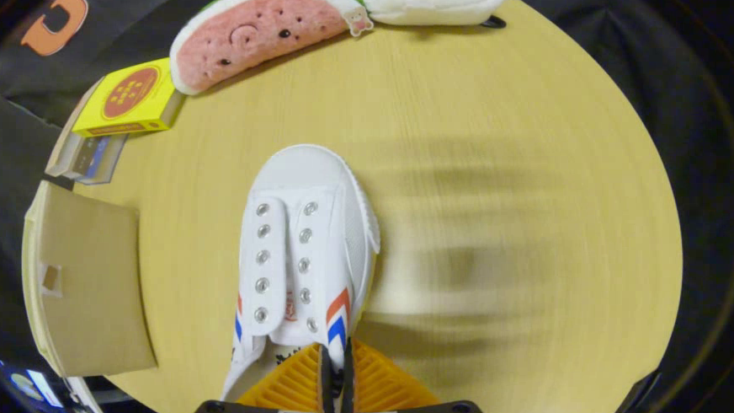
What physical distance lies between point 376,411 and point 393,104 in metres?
0.28

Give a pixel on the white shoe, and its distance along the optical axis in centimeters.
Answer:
(303, 250), 14.5 centimeters

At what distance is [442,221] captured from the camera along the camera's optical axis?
207mm

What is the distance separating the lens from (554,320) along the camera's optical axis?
15.9 centimetres

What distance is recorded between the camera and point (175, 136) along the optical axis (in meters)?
0.32

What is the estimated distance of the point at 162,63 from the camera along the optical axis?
1.058 feet

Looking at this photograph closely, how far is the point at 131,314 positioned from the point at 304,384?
1.041 feet

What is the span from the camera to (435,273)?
19.4cm

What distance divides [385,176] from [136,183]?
388 millimetres

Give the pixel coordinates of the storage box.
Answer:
(87, 283)

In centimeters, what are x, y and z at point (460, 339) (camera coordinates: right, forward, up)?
(7.3, 17.3, -11.3)

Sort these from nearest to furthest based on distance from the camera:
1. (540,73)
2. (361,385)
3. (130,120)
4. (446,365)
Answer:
(361,385) → (446,365) → (540,73) → (130,120)

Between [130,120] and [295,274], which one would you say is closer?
[295,274]

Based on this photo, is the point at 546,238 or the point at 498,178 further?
the point at 498,178

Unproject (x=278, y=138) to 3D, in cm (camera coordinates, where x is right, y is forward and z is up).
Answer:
(-9.4, 27.5, 8.5)

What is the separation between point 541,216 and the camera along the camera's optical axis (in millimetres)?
189

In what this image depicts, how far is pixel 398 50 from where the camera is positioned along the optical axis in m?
0.29

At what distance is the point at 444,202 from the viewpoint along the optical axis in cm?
21.2

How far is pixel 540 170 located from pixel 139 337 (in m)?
0.50
